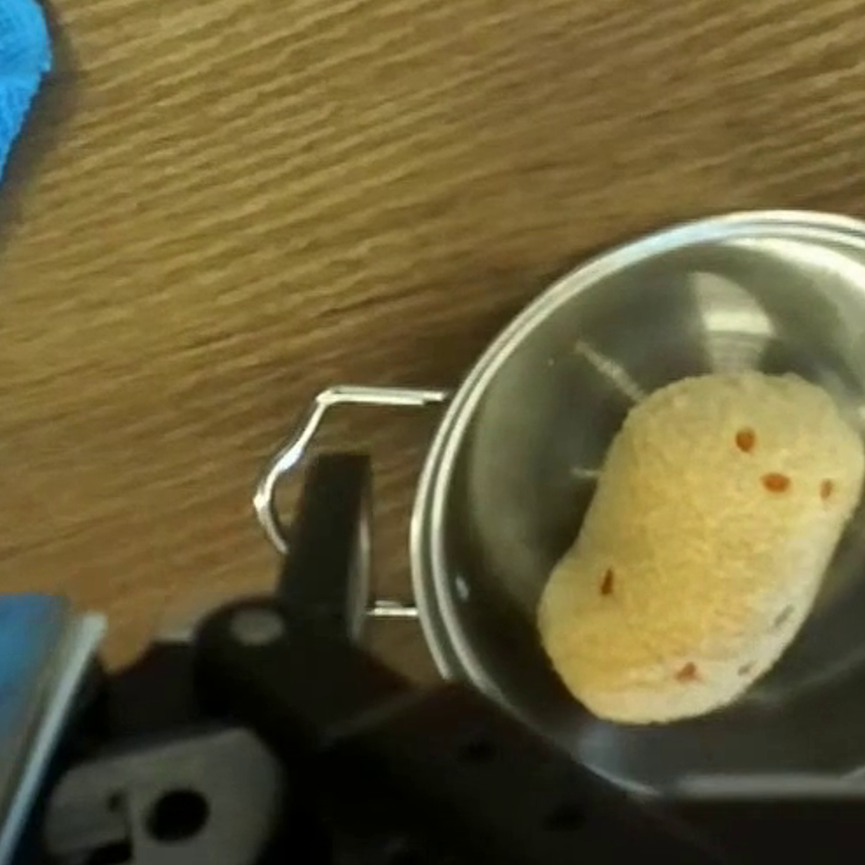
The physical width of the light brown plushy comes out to four centimetres.
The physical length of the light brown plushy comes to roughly six centimetres.
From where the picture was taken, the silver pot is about twenty centimetres away.
